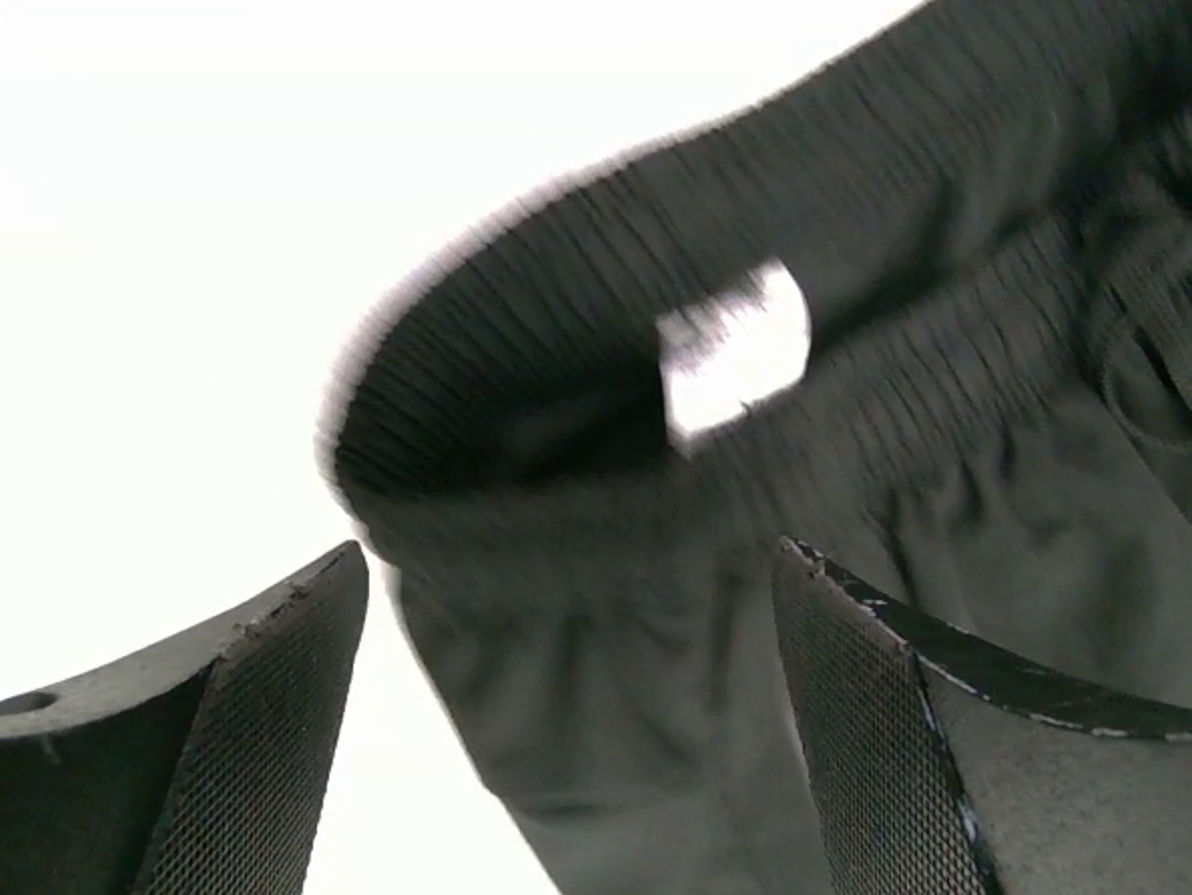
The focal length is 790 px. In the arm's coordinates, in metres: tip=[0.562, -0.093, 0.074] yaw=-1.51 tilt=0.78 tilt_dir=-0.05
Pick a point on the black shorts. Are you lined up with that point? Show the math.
Black shorts: at (982, 197)
Spot straight below the gripper: (550, 516)
Offset right in the image ≈ 0.114 m
Offset up in the image ≈ 0.079 m
Image right, in the arm's axes = (cos(yaw), sin(yaw)) = (cos(-1.51), sin(-1.51)) = (0.061, -0.998)
Image up, in the arm's axes = (-sin(yaw), cos(yaw)) = (0.998, 0.061)
Move = offset right · image right + offset up · image up = 0.114 · (0.061, -0.998) + 0.079 · (0.998, 0.061) = (0.086, -0.109) m
Goal = tip + move = (0.562, -0.093) + (0.086, -0.109) = (0.648, -0.202) m
Length of the move = √(0.086² + (-0.109)²) = 0.139 m
Lined up (within 0.02 m)? 0.139 ≥ 0.02, so no
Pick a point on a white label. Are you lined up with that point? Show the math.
White label: at (737, 348)
Spot straight below the gripper: (550, 516)
Offset right in the image ≈ 0.049 m
Offset up in the image ≈ 0.041 m
Image right, in the arm's axes = (cos(yaw), sin(yaw)) = (cos(-1.51), sin(-1.51)) = (0.061, -0.998)
Image up, in the arm's axes = (-sin(yaw), cos(yaw)) = (0.998, 0.061)
Move = offset right · image right + offset up · image up = 0.049 · (0.061, -0.998) + 0.041 · (0.998, 0.061) = (0.044, -0.046) m
Goal = tip + move = (0.562, -0.093) + (0.044, -0.046) = (0.606, -0.139) m
Length of the move = √(0.044² + (-0.046)²) = 0.064 m
Lined up (within 0.02 m)? 0.064 ≥ 0.02, so no
